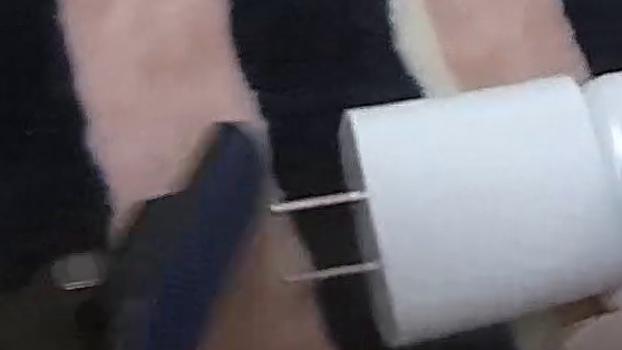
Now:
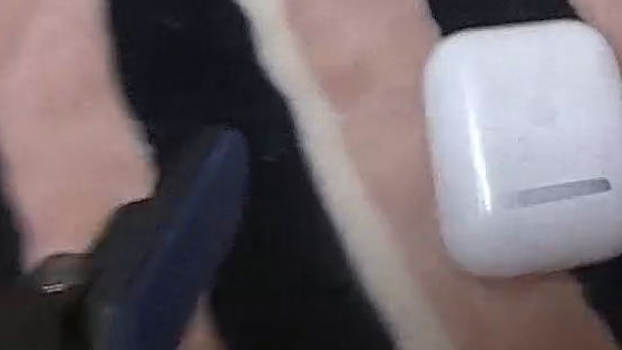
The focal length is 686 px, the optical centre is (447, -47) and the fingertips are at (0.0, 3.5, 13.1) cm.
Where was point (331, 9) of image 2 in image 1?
out of view
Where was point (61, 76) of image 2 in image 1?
[167, 29]
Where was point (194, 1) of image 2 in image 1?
out of view
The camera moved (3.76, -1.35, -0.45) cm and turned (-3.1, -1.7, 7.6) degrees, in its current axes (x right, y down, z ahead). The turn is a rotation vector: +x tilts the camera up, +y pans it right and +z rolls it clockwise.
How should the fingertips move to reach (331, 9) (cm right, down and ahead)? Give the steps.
Match in image 1: out of view, so can't triangulate
Depth ≈ 15.8 cm
Right of the camera = (x - centre x) · depth / focal length = (331 - 447) · 15.8 / 686 = -2.7 cm
Down from the camera = (y - centre y) · depth / focal length = (9 - (-47)) · 15.8 / 686 = 1.3 cm
From the fingertips = (right, down, depth) - fingertips = (-2.7, 1.3, 15.8) - (0.0, 3.5, 13.1) = (-2.7, -2.2, 2.7) cm
Between the fingers? no
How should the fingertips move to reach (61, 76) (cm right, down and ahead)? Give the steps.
Match in image 1: (167, 29)
Lens distortion: too large to triangulate
Depth ≈ 13.9 cm
Right of the camera ≈ -8.9 cm
Down from the camera ≈ 2.8 cm
From the fingertips = (right, down, depth) - fingertips = (-8.9, 2.8, 13.9) - (0.0, 3.5, 13.1) = (-8.9, -0.7, 0.8) cm
Between the fingers? no
